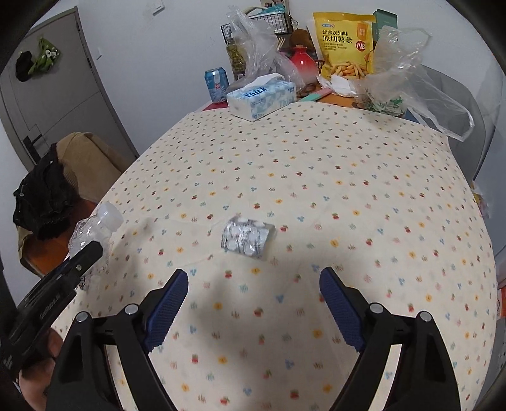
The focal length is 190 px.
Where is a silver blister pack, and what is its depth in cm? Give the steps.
Location: (247, 236)
Edge pixels: (242, 255), (251, 219)
Apparent size = sqrt((251 - 242)**2 + (255 - 219)**2) = 37 px
Physical size ~ 3.4 cm
Depth = focal length * physical size / apparent size = 190 * 3.4 / 37 = 17.5 cm
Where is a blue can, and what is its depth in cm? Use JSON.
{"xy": [217, 84], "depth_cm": 45.7}
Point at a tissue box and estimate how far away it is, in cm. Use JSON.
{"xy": [262, 96], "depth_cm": 33.6}
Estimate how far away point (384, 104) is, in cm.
24.2
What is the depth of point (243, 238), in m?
0.170
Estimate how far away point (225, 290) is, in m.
0.167
